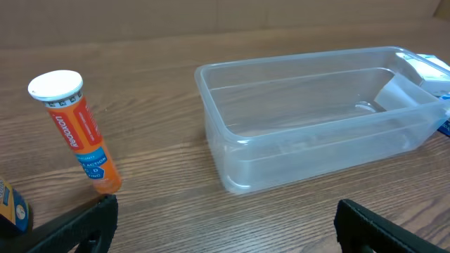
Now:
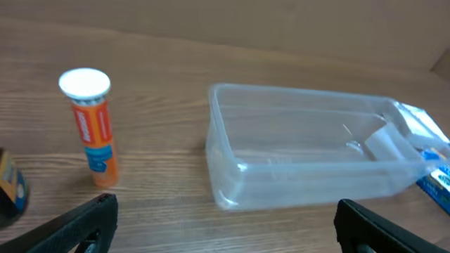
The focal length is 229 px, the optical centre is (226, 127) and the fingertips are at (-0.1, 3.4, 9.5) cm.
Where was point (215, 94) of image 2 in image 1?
[202, 77]
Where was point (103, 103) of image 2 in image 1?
[80, 102]
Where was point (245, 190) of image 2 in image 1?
[253, 170]
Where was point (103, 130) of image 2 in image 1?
[89, 132]
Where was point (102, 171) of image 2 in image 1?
[100, 177]
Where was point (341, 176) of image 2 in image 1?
[353, 134]
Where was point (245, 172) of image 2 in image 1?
[249, 148]
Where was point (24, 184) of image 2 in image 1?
[25, 205]
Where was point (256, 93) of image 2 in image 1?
[246, 68]
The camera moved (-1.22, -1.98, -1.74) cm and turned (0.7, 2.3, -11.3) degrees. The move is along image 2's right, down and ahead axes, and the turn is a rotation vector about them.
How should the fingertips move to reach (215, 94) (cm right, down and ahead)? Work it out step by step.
Match in image 1: (202, 77)
Lens distortion: small
Corrected for the turn = (202, 77) rotated by (-0.7, -2.3, 11.3) degrees = (203, 75)
Shift in y = 75 - 94 = -19 px
Pixels from centre = 75 - 127 = -52 px
Depth = (focal length · move down - pixels from centre · move ahead) / shift = (229 · (-1.98) - (-52) · (-1.74)) / (-19) = (-453.42 - 90.48) / (-19) = -543.9 / (-19) = 28.6 cm
Right of the camera = (x - centre x) · depth / focal length = (215 - 226) · 28.6 / 229 = -1.4 cm
Down from the camera = (y - centre y) · depth / focal length = (94 - 127) · 28.6 / 229 = -4.1 cm
Offset = (right, down, depth) - fingertips = (-1.4, -4.1, 28.6) - (-0.1, 3.4, 9.5) = (-1.3, -7.5, 19.1) cm
Between the fingers? no
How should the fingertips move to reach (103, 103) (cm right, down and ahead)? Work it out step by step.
Match in image 1: (80, 102)
Lens distortion: small
Corrected for the turn = (80, 102) rotated by (-0.7, -2.3, 11.3) degrees = (75, 74)
Shift in y = 74 - 103 = -29 px
Pixels from centre = 74 - 127 = -53 px
Depth = (focal length · move down - pixels from centre · move ahead) / shift = (229 · (-1.98) - (-53) · (-1.74)) / (-29) = (-453.42 - 92.22) / (-29) = -545.64 / (-29) = 18.8 cm
Right of the camera = (x - centre x) · depth / focal length = (103 - 226) · 18.8 / 229 = -10.1 cm
Down from the camera = (y - centre y) · depth / focal length = (103 - 127) · 18.8 / 229 = -2.0 cm
Offset = (right, down, depth) - fingertips = (-10.1, -2.0, 18.8) - (-0.1, 3.4, 9.5) = (-10.0, -5.4, 9.3) cm
Between the fingers? no
